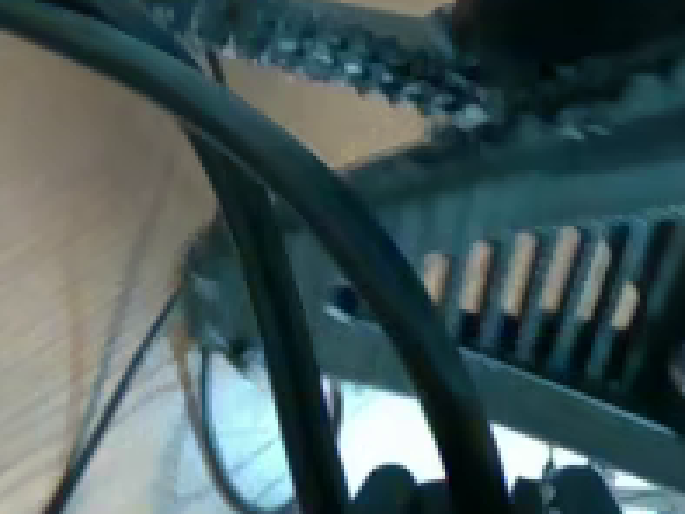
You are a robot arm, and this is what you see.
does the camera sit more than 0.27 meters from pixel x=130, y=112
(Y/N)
Y
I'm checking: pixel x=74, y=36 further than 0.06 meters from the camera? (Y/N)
Y
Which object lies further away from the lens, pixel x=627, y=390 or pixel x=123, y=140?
Pixel x=123, y=140
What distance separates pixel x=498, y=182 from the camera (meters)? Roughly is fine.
About 0.12 meters
